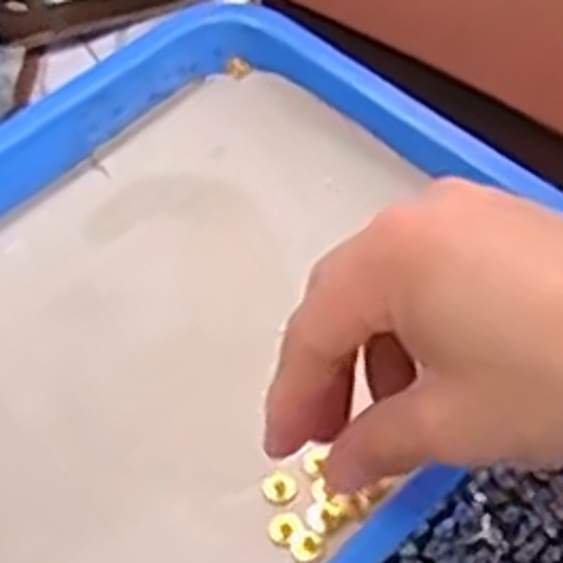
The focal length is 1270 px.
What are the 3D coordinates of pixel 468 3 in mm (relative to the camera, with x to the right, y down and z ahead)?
(75, -112, 500)

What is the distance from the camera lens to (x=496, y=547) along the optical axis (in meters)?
0.44

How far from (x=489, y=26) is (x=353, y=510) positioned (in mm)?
200

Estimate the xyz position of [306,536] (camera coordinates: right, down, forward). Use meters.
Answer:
(0.009, 0.081, 0.413)

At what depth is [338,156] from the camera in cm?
50.2

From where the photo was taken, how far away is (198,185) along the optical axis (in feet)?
1.63

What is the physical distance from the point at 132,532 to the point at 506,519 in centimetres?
12.8

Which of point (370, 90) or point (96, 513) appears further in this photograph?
point (370, 90)

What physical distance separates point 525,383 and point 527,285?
0.082ft

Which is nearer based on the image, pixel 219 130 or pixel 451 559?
pixel 451 559

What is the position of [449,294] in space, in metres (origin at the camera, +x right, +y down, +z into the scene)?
(0.043, 0.003, 0.326)

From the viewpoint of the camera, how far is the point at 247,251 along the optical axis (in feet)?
1.59

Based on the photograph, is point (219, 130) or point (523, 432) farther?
point (219, 130)

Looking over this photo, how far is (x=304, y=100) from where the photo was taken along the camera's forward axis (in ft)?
1.70

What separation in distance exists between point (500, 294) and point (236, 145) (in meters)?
0.21

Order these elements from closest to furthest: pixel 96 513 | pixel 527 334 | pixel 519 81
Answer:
pixel 527 334
pixel 96 513
pixel 519 81

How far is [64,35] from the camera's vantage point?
0.59 metres

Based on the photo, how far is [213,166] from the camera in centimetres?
50.2

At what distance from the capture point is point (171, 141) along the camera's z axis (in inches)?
20.16

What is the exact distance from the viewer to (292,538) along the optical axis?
41.5 centimetres

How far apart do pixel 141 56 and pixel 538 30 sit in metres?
0.16

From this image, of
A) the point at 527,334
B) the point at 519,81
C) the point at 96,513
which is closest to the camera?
the point at 527,334

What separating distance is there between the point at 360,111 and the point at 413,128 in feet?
0.08
